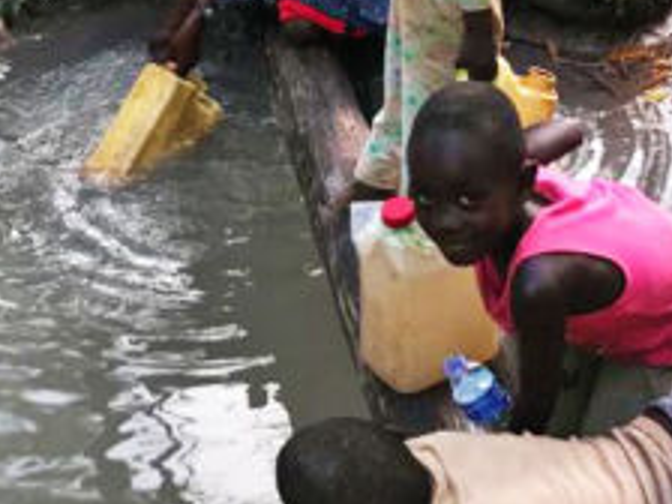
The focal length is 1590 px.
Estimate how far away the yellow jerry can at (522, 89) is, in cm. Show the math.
Edge pixels: (502, 57), (546, 124)
True span: about 18.2 cm
Span in the image = sqrt((546 - 502)^2 + (124 - 57)^2) = 80 px
Depth = focal length * true span / span in the image = 1590 * 18.2 / 80 = 361.7 cm
